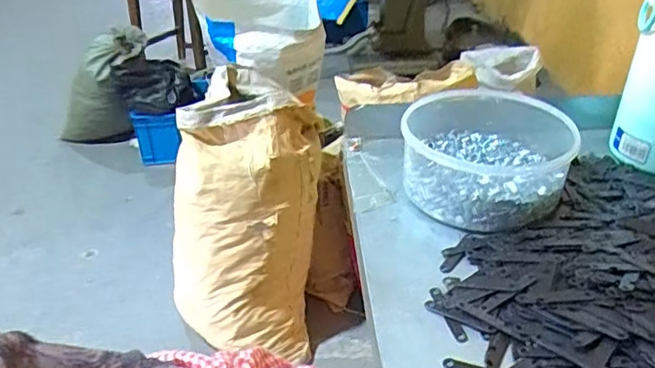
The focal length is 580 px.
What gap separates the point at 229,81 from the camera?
4.632 feet

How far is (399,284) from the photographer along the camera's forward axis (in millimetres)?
439

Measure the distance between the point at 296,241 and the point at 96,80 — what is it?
1263 millimetres

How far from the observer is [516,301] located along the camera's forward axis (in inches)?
16.02

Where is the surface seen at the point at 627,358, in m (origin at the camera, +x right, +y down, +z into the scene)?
(0.185, 0.108, 0.356)

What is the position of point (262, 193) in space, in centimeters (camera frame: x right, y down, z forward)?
(-13.6, 2.1, 121.4)

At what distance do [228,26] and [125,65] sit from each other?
75.9cm

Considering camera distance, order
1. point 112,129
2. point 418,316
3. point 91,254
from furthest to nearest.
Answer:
1. point 112,129
2. point 91,254
3. point 418,316

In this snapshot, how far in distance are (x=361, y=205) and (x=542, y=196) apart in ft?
0.506

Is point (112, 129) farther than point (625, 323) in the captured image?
Yes

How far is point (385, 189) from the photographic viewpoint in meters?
0.548

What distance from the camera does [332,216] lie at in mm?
1557

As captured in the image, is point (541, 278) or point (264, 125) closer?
point (541, 278)

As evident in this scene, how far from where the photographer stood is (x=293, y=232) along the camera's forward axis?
4.377 ft

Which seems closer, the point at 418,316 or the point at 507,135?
the point at 418,316

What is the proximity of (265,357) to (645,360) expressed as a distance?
23.2 centimetres

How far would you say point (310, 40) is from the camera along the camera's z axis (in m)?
1.550

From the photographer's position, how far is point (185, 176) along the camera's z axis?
1.255 meters

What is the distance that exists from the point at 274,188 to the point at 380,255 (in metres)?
0.771

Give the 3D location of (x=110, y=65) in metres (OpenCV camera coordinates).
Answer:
(-0.827, -0.452, 2.203)

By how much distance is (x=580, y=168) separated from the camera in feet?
1.863

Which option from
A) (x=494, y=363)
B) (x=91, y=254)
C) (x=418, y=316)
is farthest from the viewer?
(x=91, y=254)

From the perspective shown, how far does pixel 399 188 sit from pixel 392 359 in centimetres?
20.3
